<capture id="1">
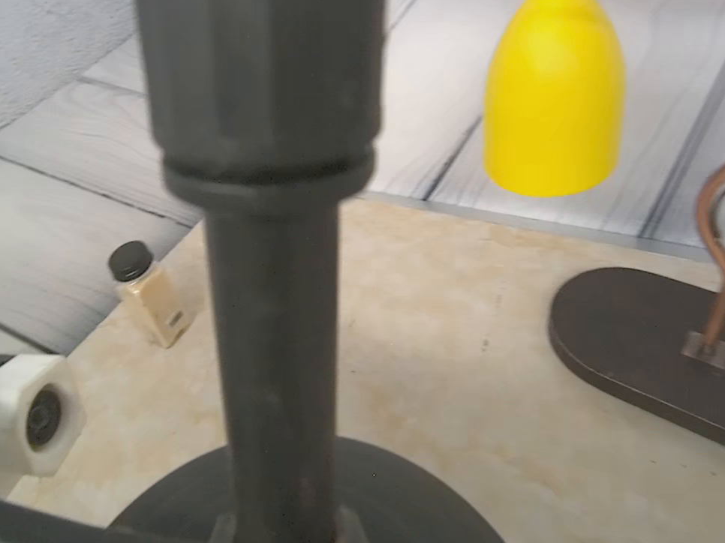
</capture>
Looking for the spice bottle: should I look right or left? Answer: Left
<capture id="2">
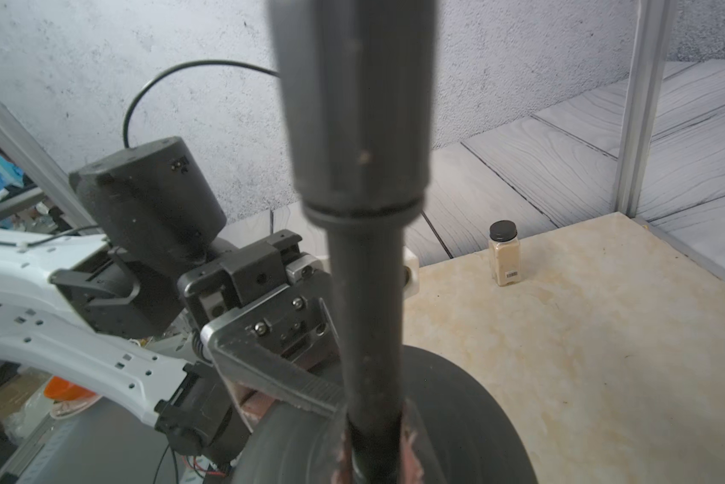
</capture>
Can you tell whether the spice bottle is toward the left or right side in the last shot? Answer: Right
